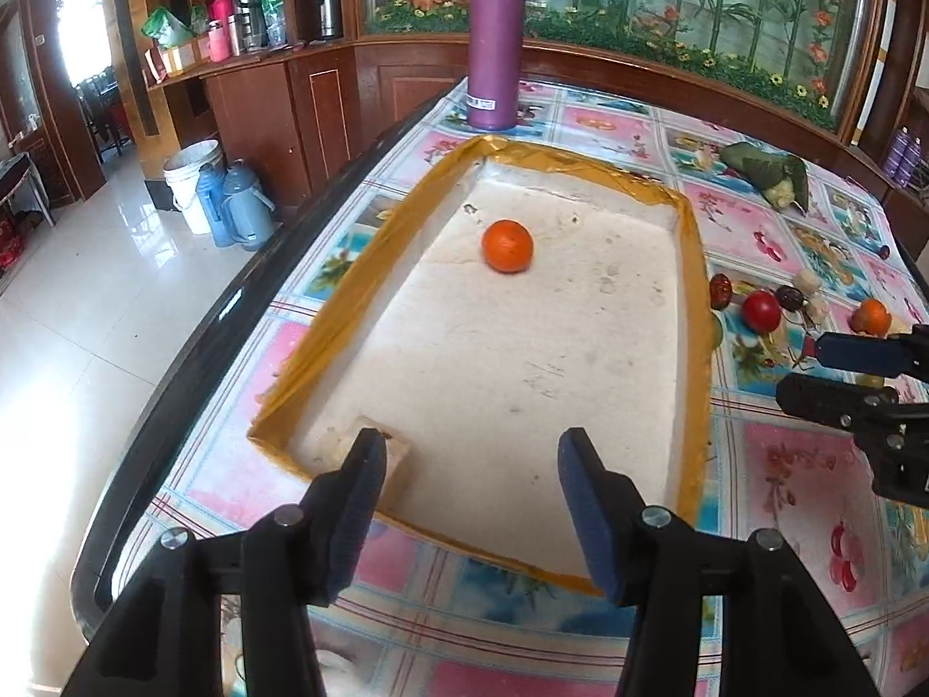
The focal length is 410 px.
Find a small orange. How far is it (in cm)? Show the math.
Position in the image: (507, 245)
Endpoints: (507, 219), (507, 272)
Size in the image = 272 - 219 = 53 px
Physical size ~ 3.5 cm
Depth = focal length * physical size / size in the image = 410 * 3.5 / 53 = 27.1 cm
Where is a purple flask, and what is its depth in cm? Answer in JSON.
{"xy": [485, 78], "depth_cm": 39.5}
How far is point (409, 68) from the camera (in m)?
1.141
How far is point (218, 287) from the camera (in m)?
1.328
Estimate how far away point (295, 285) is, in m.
0.258
